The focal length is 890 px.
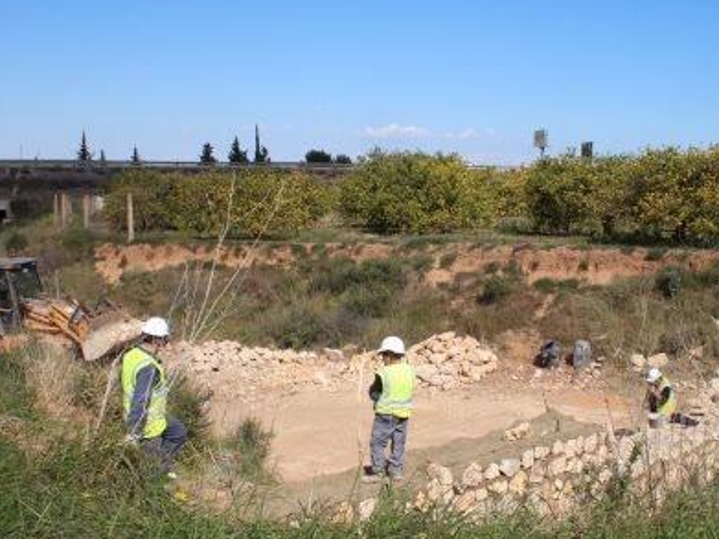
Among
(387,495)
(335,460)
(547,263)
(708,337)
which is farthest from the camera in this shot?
(547,263)

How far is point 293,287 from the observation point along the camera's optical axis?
2460 centimetres

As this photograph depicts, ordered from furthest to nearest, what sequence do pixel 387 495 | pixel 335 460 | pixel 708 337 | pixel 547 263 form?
pixel 547 263 → pixel 708 337 → pixel 335 460 → pixel 387 495

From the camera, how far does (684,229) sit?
22402 mm

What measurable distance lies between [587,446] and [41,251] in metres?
23.2

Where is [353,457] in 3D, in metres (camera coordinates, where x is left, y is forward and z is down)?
(0.07, 12.78, 2.67)

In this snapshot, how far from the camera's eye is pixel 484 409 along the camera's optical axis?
16.5m

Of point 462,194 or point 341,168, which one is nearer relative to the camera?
point 462,194

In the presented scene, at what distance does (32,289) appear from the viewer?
1629 centimetres

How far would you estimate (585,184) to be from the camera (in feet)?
88.8

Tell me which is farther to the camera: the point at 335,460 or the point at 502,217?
the point at 502,217

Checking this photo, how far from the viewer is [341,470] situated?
11996mm

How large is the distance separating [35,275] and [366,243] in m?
11.1

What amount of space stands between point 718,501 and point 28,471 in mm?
3822

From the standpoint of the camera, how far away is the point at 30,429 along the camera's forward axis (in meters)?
6.21

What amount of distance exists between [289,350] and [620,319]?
23.8ft

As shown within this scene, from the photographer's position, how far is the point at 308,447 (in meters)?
13.6

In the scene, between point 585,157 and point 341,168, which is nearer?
point 585,157

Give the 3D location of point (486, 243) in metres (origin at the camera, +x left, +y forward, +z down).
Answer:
(-3.39, 23.71, -0.69)

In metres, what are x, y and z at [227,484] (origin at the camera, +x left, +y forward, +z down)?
(0.78, 5.36, 1.28)

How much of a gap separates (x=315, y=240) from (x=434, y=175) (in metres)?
4.43

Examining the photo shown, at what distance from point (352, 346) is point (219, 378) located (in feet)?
13.3

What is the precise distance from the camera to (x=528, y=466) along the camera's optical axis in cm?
836
